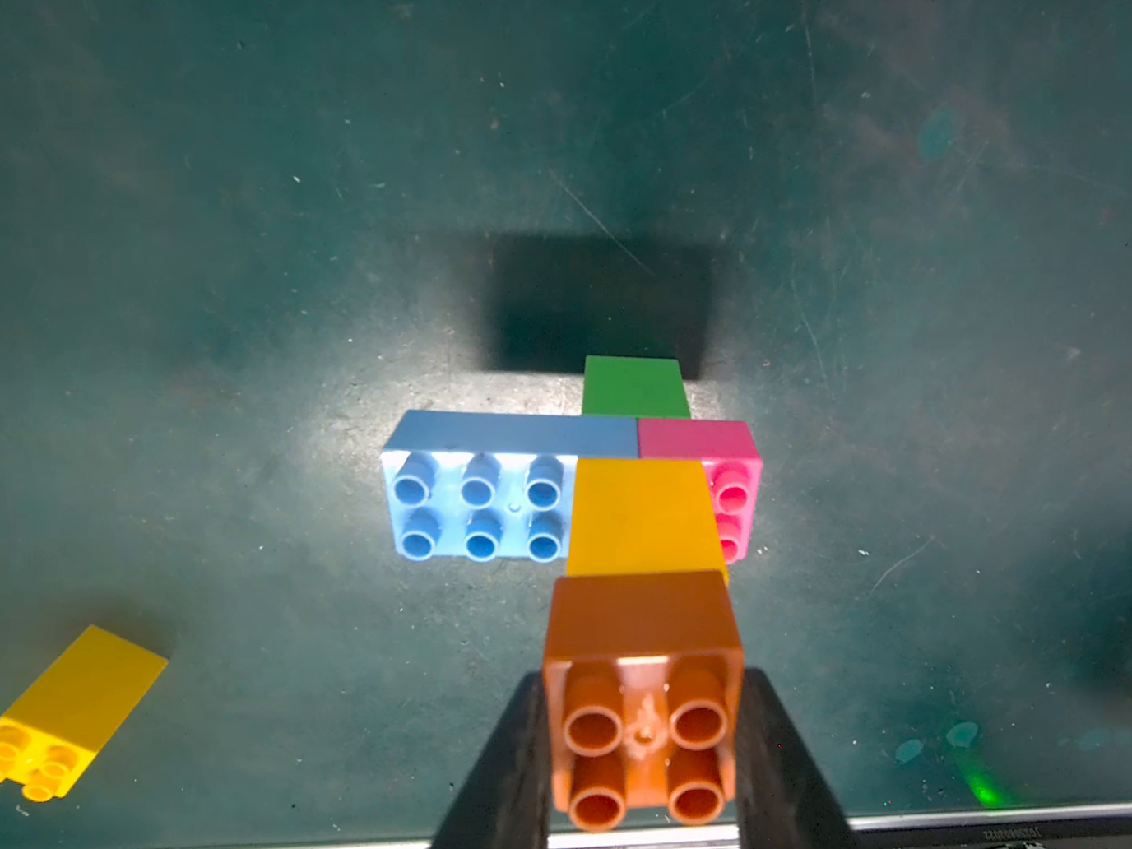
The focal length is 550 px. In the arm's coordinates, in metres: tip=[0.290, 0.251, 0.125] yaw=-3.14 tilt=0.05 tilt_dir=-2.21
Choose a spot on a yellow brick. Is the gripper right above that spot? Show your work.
Yellow brick: pixel (65, 717)
Where the gripper would land: (628, 709)
Offset right in the picture ~ -0.210 m
Offset up in the picture ~ -0.106 m
Picture right, in the arm's axes = (cos(yaw), sin(yaw)) = (cos(-3.14), sin(-3.14)) = (-1.000, -0.002)
Picture up, in the arm's axes = (-sin(yaw), cos(yaw)) = (0.002, -1.000)
Move = offset right * picture right + offset up * picture up = -0.210 * (-1.000, -0.002) + (-0.106) * (0.002, -1.000) = (0.210, 0.106) m
Goal = tip + move = (0.290, 0.251) + (0.210, 0.106) = (0.500, 0.357) m
Length of the move = sqrt(0.210**2 + 0.106**2) = 0.235 m
Lined up (within 0.02 m)? 0.235 >= 0.02, so no
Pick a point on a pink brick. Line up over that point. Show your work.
Pink brick: pixel (717, 443)
Where the gripper would land: (628, 709)
Offset right in the picture ~ 0.024 m
Offset up in the picture ~ 0.017 m
Picture right, in the arm's axes = (cos(yaw), sin(yaw)) = (cos(-3.14), sin(-3.14)) = (-1.000, -0.002)
Picture up, in the arm's axes = (-sin(yaw), cos(yaw)) = (0.002, -1.000)
Move = offset right * picture right + offset up * picture up = 0.024 * (-1.000, -0.002) + 0.017 * (0.002, -1.000) = (-0.024, -0.017) m
Goal = tip + move = (0.290, 0.251) + (-0.024, -0.017) = (0.266, 0.234) m
Length of the move = sqrt((-0.024)**2 + (-0.017)**2) = 0.029 m
Lined up before the move (within 0.02 m)? 0.029 >= 0.02, so no
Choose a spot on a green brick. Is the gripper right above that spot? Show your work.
Green brick: pixel (629, 388)
Where the gripper would land: (628, 709)
Offset right in the picture ~ 0.003 m
Offset up in the picture ~ 0.018 m
Picture right, in the arm's axes = (cos(yaw), sin(yaw)) = (cos(-3.14), sin(-3.14)) = (-1.000, -0.002)
Picture up, in the arm's axes = (-sin(yaw), cos(yaw)) = (0.002, -1.000)
Move = offset right * picture right + offset up * picture up = 0.003 * (-1.000, -0.002) + 0.018 * (0.002, -1.000) = (-0.003, -0.018) m
Goal = tip + move = (0.290, 0.251) + (-0.003, -0.018) = (0.287, 0.233) m
Length of the move = sqrt((-0.003)**2 + (-0.018)**2) = 0.018 m
Lined up (within 0.02 m)? 0.018 < 0.02, so yes
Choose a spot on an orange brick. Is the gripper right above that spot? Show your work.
Orange brick: pixel (641, 638)
Where the gripper would land: (628, 709)
Offset right in the picture ~ 0.002 m
Offset up in the picture ~ 0.016 m
Picture right, in the arm's axes = (cos(yaw), sin(yaw)) = (cos(-3.14), sin(-3.14)) = (-1.000, -0.002)
Picture up, in the arm's axes = (-sin(yaw), cos(yaw)) = (0.002, -1.000)
Move = offset right * picture right + offset up * picture up = 0.002 * (-1.000, -0.002) + 0.016 * (0.002, -1.000) = (-0.002, -0.016) m
Goal = tip + move = (0.290, 0.251) + (-0.002, -0.016) = (0.288, 0.235) m
Length of the move = sqrt((-0.002)**2 + (-0.016)**2) = 0.016 m
Lined up (within 0.02 m)? 0.016 < 0.02, so yes
